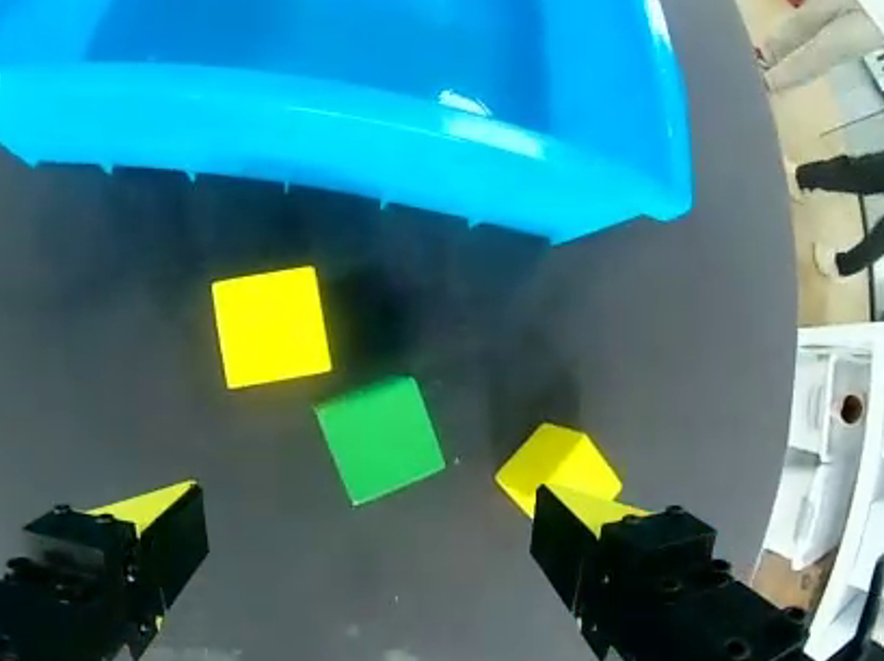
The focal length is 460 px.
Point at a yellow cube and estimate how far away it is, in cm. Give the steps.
Location: (269, 314)
Edges: (262, 275), (279, 378)
Size in pixels = √((279 - 262)² + (378 - 275)²) = 104 px
Real size ≈ 2.8 cm
Distance = focal length · real size / size in pixels = 460 · 2.8 / 104 = 12.4 cm
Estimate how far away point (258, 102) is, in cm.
8.9
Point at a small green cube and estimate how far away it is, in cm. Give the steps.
Location: (379, 433)
Edges: (363, 390), (399, 487)
Size in pixels = √((399 - 363)² + (487 - 390)²) = 103 px
Real size ≈ 3.0 cm
Distance = focal length · real size / size in pixels = 460 · 3.0 / 103 = 13.4 cm
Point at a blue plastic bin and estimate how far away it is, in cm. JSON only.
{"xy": [407, 16], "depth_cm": 16.2}
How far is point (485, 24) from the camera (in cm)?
16.9
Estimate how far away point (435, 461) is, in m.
0.127
